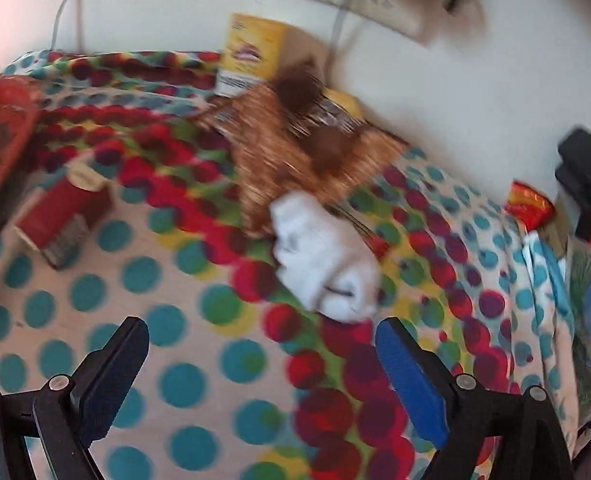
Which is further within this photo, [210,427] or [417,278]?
[417,278]

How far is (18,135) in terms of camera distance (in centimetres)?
12.9

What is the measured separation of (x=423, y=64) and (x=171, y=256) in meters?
0.272

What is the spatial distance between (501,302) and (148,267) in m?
0.270

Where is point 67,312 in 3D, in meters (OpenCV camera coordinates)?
(-0.124, 0.041, 0.123)

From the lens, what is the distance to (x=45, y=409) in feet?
0.142

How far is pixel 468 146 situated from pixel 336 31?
0.182m

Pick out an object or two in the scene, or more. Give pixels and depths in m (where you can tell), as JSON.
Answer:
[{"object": "tray", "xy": [8, 97]}, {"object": "yellow box", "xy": [251, 52], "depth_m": 0.223}, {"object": "spotted cloth", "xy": [186, 386], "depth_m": 0.126}]

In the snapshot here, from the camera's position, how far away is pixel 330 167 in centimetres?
17.8

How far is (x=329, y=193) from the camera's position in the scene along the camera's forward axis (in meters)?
0.178

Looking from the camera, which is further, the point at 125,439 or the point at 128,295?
the point at 128,295

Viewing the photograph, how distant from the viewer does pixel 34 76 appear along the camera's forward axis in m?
0.196

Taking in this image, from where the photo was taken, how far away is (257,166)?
168 mm

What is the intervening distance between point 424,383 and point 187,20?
1.172ft

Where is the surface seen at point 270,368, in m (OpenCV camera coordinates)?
(-0.012, 0.067, 0.143)

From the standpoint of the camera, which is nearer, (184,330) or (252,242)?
(184,330)

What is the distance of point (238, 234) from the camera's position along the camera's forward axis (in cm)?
18.3

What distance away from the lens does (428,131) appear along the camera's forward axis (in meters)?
0.278
